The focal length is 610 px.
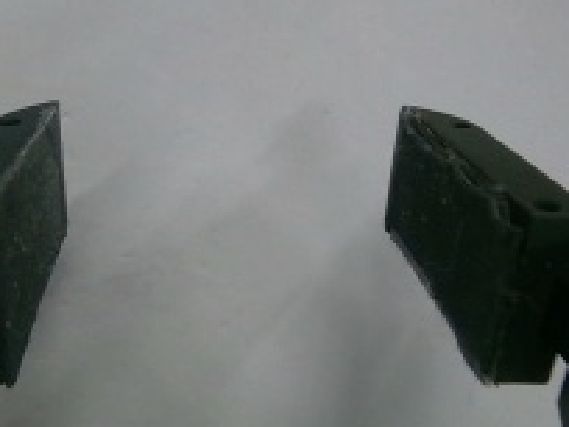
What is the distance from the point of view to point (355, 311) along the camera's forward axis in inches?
4.77

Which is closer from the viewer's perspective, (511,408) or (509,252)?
(509,252)

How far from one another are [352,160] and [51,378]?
75mm

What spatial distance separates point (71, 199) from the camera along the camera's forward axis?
0.114 meters

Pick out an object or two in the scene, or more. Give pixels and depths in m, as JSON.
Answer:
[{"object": "bare white mat", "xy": [227, 40], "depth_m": 0.138}]

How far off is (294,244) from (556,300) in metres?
0.055

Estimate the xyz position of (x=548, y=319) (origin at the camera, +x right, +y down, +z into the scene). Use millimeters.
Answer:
(31, 12, 79)

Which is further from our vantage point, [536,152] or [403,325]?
[536,152]

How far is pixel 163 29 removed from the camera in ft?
0.442

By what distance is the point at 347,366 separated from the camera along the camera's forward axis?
0.382 feet

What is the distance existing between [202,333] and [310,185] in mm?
39

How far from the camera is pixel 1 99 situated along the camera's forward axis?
0.118 m

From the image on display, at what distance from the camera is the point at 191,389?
0.107 m

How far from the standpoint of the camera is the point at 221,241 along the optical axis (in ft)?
0.391

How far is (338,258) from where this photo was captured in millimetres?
125

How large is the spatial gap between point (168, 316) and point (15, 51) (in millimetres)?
67

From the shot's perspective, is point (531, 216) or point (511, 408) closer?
point (531, 216)

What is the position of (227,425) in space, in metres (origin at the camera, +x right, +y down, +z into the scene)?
(-0.010, 0.036, 0.107)
